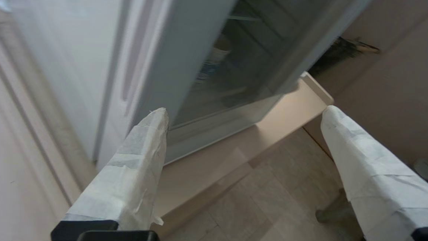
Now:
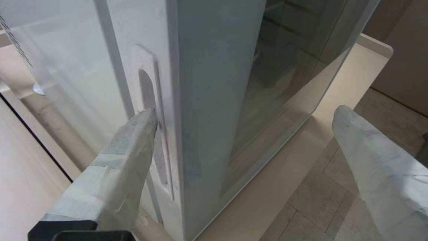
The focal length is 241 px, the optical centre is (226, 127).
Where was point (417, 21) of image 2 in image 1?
[358, 94]
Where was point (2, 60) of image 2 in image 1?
out of view
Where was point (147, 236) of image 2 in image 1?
[76, 171]
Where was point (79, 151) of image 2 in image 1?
[30, 76]
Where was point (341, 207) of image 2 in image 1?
[258, 232]
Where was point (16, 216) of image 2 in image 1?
out of view
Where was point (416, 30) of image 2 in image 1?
[355, 101]
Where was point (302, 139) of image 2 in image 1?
[242, 140]
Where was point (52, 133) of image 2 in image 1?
[4, 49]
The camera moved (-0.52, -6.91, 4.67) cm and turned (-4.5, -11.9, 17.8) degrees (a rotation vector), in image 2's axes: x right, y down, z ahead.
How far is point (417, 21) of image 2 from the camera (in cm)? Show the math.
Same point in image 1: (358, 94)
Lens distortion: small
Without the rotation = (358, 94) rotated by (4.5, 11.9, -17.8) degrees = (412, 14)
Disparity in y = 14 - 21 = -7 px, too small to triangulate
Depth by eye ~ 164.2 cm
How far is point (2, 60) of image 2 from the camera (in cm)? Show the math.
Same point in image 1: out of view, so can't triangulate
Depth by eye ~ 52.2 cm
